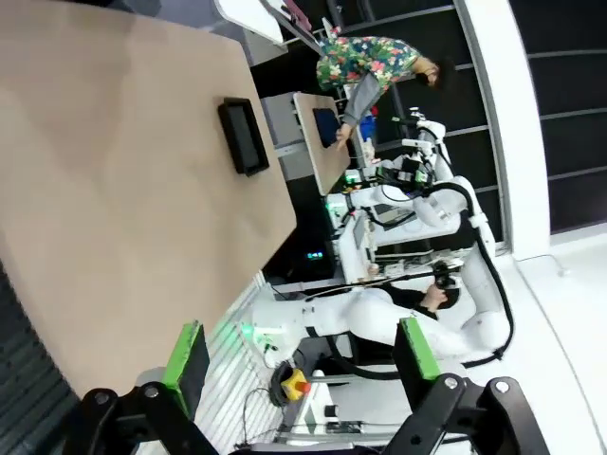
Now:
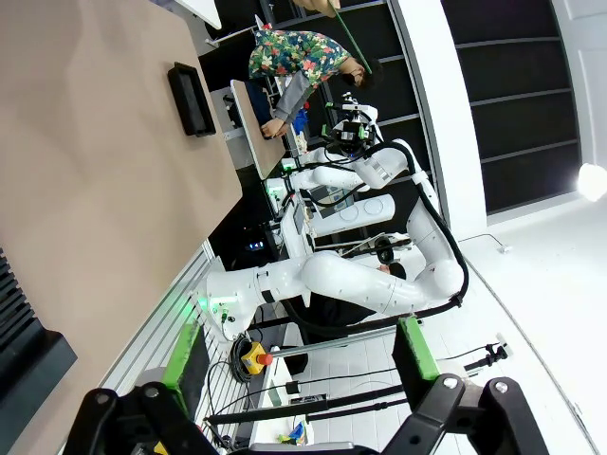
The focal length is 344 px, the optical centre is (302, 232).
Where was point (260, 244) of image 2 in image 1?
[319, 254]
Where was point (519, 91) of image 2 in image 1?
[588, 106]
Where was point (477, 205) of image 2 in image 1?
[541, 224]
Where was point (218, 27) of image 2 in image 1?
[279, 41]
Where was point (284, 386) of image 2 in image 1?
[322, 409]
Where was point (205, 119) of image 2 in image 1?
[258, 153]
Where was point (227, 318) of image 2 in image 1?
[270, 348]
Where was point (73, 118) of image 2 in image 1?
[108, 183]
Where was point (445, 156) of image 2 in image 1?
[512, 172]
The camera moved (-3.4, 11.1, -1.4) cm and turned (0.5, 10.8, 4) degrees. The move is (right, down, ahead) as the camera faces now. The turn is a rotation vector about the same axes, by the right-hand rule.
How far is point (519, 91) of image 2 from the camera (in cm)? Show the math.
In image 1: (588, 106)
Lens distortion: too large to triangulate
Depth by eye ≈ 420.7 cm
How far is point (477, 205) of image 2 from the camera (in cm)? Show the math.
In image 1: (541, 224)
Lens distortion: too large to triangulate
Depth by eye ≈ 466.4 cm
